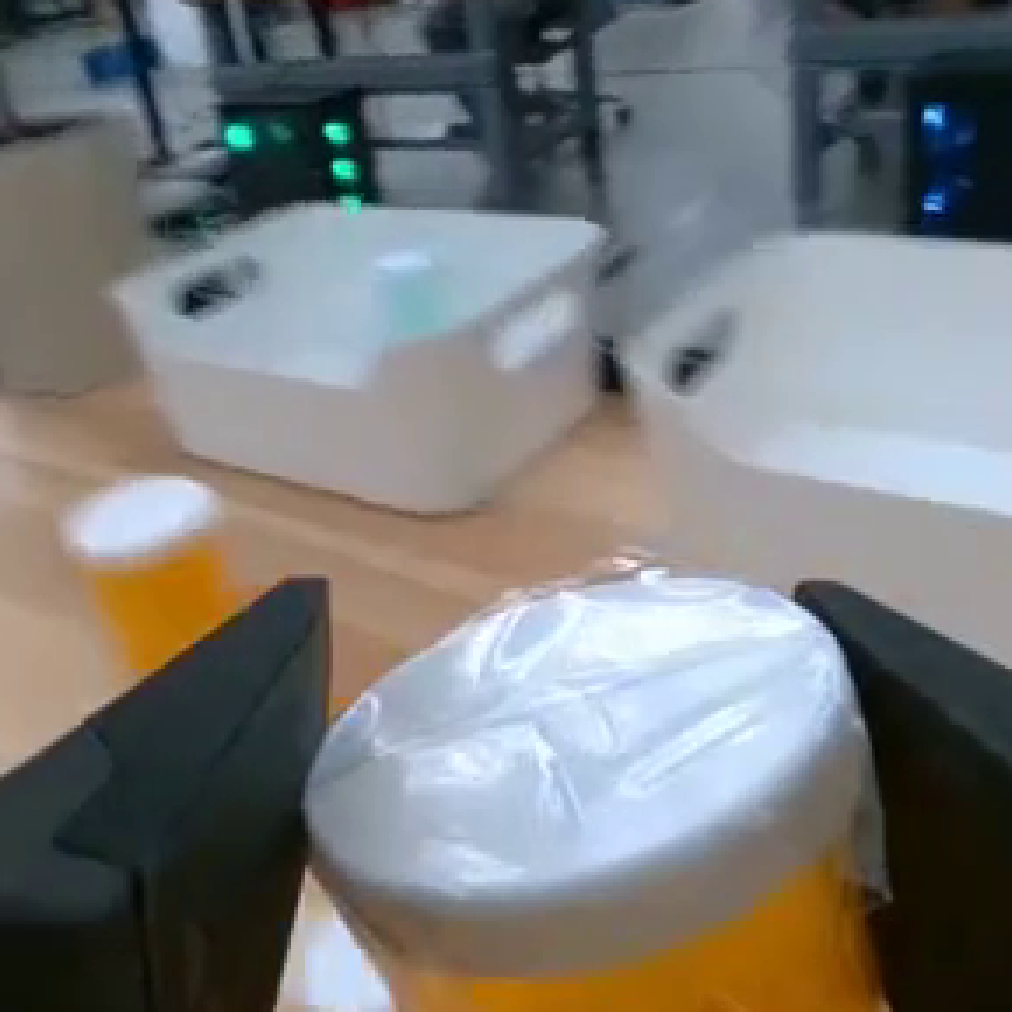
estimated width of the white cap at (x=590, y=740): 4.2 centimeters
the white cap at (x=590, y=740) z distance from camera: 8.5 centimeters
